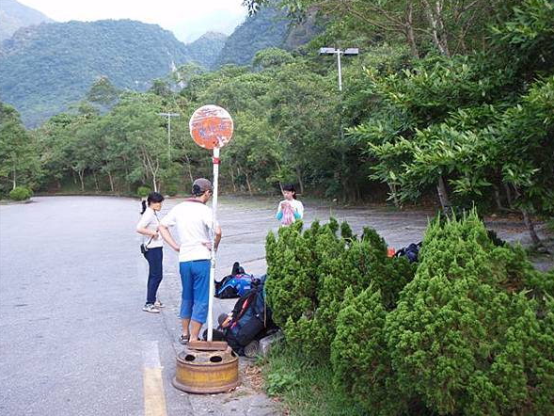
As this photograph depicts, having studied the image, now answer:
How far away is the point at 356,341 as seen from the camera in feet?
11.0

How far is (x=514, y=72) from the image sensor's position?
383cm

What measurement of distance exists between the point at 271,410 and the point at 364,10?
552 centimetres

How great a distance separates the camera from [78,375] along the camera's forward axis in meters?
5.22

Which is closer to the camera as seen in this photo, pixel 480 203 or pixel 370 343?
pixel 370 343

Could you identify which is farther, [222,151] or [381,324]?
[222,151]

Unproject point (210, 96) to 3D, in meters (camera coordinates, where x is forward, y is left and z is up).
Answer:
(52.58, 6.26, 10.46)

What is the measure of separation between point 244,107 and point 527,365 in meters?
49.7

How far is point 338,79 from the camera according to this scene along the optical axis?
27.8m

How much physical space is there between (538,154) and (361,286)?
1.52 metres

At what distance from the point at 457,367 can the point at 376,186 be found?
2699 cm

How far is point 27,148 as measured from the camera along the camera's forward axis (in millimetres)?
53198

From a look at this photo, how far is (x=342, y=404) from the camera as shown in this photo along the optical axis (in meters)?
3.90

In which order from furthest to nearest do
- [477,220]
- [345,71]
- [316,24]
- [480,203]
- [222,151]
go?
[222,151] > [345,71] > [316,24] > [480,203] > [477,220]

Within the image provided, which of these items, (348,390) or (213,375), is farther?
(213,375)

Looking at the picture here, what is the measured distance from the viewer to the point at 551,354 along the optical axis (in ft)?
8.70

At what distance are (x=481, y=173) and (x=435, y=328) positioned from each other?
3.55 feet

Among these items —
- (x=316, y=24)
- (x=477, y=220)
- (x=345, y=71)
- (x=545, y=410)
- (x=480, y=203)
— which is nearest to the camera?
(x=545, y=410)

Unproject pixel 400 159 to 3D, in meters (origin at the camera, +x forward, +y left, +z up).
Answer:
(4.02, -0.88, 0.35)

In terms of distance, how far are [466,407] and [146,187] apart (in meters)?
51.4

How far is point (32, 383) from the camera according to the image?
505 cm

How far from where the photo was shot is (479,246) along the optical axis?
3039mm

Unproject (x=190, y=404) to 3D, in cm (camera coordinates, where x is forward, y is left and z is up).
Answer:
(447, 69, -156)
